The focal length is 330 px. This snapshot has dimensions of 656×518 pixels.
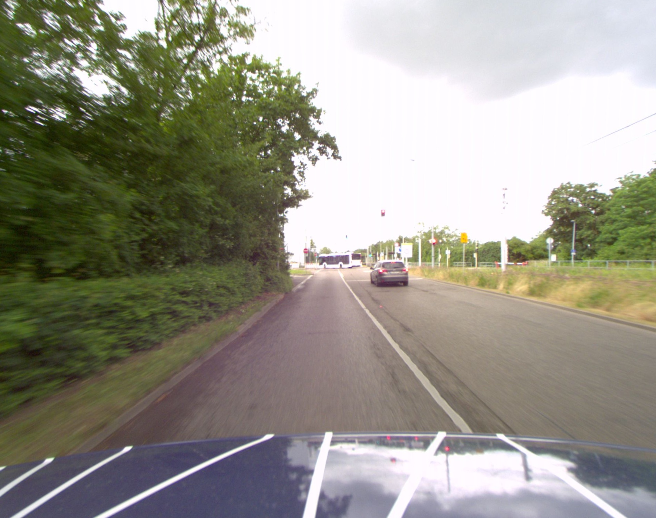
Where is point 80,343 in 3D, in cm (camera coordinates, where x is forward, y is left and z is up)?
(398, 296, -101)

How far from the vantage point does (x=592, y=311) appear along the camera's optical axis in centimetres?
868

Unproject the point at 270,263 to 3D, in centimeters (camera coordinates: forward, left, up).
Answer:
(1650, 285, -24)

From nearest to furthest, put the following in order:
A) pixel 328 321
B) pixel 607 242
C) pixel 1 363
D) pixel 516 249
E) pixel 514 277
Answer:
pixel 1 363
pixel 328 321
pixel 514 277
pixel 607 242
pixel 516 249

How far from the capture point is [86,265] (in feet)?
15.8

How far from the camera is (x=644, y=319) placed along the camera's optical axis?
677cm

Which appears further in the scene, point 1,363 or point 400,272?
point 400,272

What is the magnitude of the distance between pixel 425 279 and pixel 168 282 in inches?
811

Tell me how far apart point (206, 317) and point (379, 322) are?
4.38 meters

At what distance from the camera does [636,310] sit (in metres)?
7.68

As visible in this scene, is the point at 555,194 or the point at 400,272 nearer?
the point at 400,272

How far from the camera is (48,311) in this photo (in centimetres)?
334

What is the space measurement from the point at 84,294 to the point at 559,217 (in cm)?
4752

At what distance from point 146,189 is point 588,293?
11.9 meters

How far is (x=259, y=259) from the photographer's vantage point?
53.4 ft

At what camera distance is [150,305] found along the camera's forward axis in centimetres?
551

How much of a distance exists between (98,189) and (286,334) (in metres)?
4.65

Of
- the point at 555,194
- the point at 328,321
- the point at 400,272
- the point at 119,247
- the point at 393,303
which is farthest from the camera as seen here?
the point at 555,194

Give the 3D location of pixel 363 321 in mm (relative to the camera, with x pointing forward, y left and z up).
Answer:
(9119, -977, -1707)

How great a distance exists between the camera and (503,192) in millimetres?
28670

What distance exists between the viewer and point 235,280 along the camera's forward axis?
10.0 meters

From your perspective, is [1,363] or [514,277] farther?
[514,277]

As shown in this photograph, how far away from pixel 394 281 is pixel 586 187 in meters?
35.7
